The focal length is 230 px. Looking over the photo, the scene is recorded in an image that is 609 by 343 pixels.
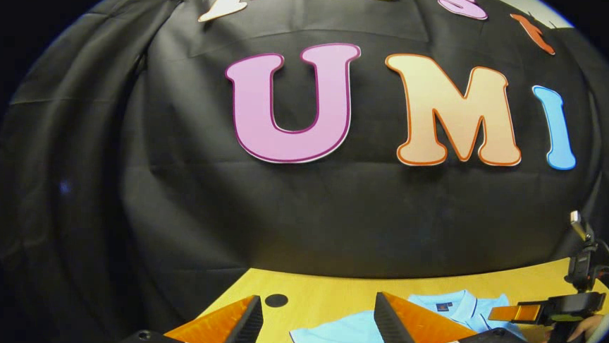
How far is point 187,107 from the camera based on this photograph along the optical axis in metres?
0.540

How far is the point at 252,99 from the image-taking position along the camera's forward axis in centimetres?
49.6

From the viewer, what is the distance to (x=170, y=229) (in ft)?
1.768

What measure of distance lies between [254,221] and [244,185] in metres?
0.101

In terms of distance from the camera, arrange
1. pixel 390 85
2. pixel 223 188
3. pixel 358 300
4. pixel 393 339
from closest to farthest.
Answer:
1. pixel 393 339
2. pixel 358 300
3. pixel 390 85
4. pixel 223 188

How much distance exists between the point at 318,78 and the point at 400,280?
558 mm

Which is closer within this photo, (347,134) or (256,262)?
(347,134)

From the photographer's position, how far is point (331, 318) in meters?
0.330

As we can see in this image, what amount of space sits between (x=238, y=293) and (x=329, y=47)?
65.9 centimetres

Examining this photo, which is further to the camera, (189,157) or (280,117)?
(189,157)

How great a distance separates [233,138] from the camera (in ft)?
1.687

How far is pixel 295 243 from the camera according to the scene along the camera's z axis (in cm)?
50.5

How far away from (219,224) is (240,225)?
0.206 ft

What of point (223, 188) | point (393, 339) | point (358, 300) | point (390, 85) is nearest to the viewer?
point (393, 339)

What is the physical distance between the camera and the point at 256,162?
0.505 m

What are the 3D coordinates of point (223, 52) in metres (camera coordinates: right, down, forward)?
(-0.230, -0.390, 0.527)

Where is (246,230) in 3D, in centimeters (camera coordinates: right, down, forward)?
(-14.7, 16.3, 53.1)

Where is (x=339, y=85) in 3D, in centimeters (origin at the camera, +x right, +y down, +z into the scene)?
(7.0, -21.1, 44.6)

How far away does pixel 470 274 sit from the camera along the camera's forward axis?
404mm

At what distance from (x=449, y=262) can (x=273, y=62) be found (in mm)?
694

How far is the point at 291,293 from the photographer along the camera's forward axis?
1.387 ft

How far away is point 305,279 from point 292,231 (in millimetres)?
140

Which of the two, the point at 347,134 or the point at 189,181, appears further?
the point at 189,181
